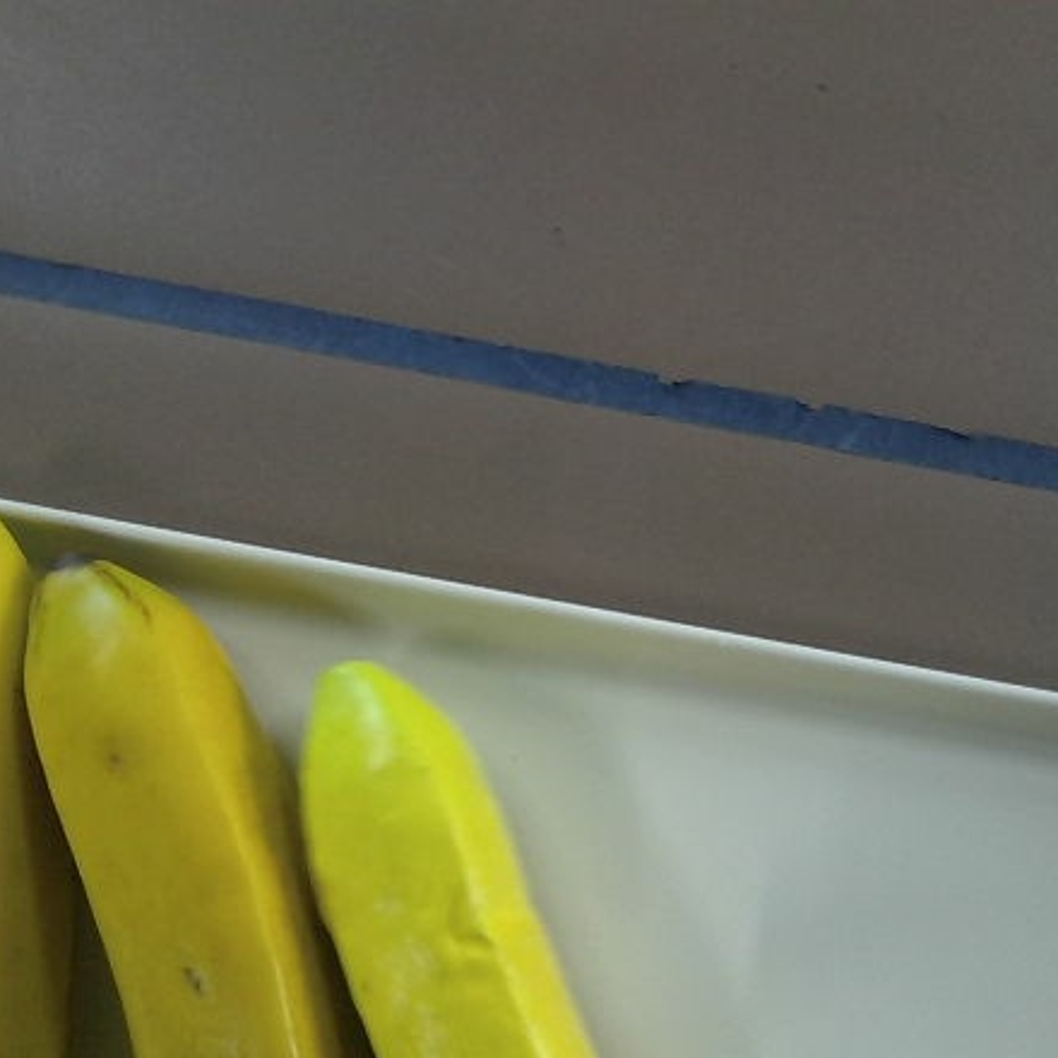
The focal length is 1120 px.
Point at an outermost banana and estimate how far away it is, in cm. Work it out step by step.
Pixel: (477, 1035)
Opposite edges: (342, 963), (525, 891)
Apparent span = sqrt((525 - 342)^2 + (963 - 891)^2) = 197 px
Real span ≈ 3.3 cm
Depth = focal length * real span / apparent span = 1120 * 3.3 / 197 = 18.8 cm
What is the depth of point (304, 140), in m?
0.253
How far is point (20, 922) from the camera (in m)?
0.190
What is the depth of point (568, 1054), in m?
0.187
